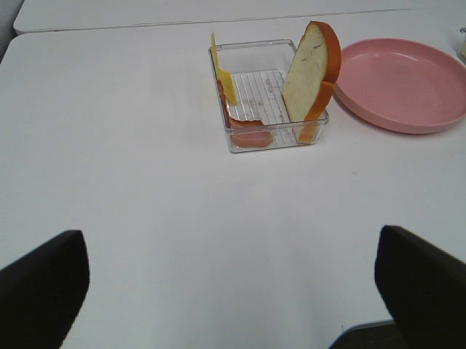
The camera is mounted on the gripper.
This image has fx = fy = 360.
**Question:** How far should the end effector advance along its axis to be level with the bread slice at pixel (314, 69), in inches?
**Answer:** 13.6 in.

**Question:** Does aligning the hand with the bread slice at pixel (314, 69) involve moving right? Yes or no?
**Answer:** Yes.

